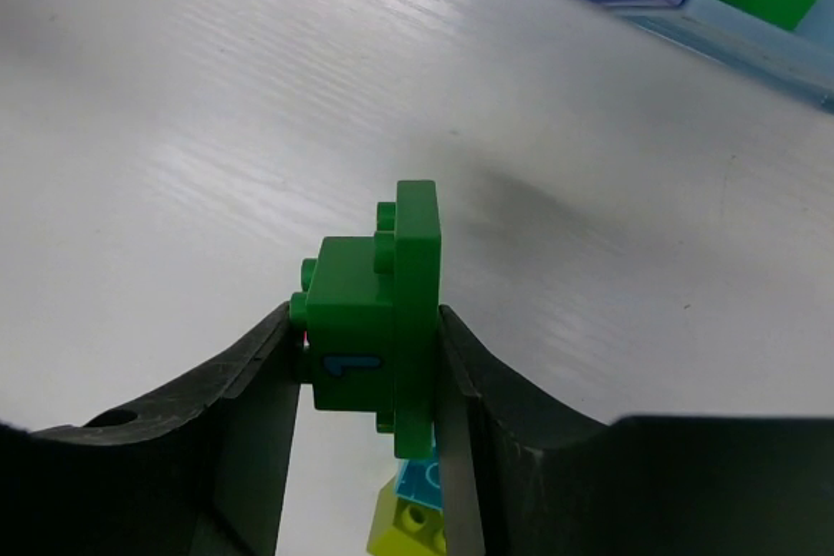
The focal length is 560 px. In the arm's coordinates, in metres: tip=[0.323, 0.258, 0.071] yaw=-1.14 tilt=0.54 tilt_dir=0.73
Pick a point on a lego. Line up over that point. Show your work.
Lego: at (364, 308)
Spot straight below the gripper: (365, 316)
Error right in the image ≈ 0.005 m
Error up in the image ≈ 0.014 m
Image right, in the arm's axes = (cos(yaw), sin(yaw)) = (cos(-1.14), sin(-1.14)) = (0.418, -0.909)
Image up, in the arm's axes = (-sin(yaw), cos(yaw)) = (0.909, 0.418)
Move = error right × image right + error up × image up = 0.005 × (0.418, -0.909) + 0.014 × (0.909, 0.418) = (0.015, 0.001) m
New position = tip + move = (0.323, 0.258) + (0.015, 0.001) = (0.338, 0.259) m
Length of the move = √(0.015² + 0.001²) = 0.015 m
Already lined up (within 0.02 m)? 0.015 < 0.02, so yes
